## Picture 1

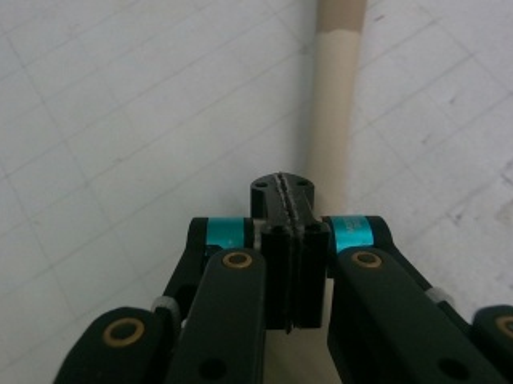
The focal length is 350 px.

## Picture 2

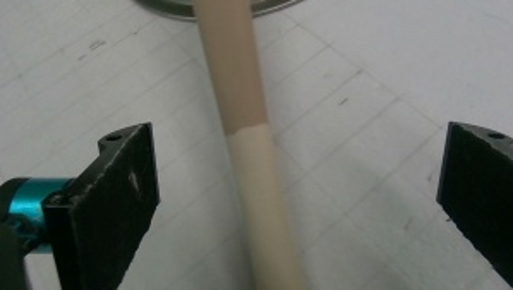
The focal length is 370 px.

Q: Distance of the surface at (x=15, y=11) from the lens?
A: Somewhere near 21.4 centimeters.
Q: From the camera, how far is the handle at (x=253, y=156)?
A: Maybe 12.9 centimeters.
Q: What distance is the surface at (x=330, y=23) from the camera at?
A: 16.8 centimeters from the camera.
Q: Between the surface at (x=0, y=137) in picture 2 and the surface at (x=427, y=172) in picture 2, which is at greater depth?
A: The surface at (x=0, y=137) in picture 2 is deeper.
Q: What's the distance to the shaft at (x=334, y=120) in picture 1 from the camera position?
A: About 12.4 centimeters from the camera.
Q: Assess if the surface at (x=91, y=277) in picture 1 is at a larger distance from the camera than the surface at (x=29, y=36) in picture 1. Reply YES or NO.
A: NO.
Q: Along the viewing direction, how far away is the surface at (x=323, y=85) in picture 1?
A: Around 12.8 centimeters.
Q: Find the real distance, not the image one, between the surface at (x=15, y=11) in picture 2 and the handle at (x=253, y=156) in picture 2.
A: It comes to 18.4 centimeters.
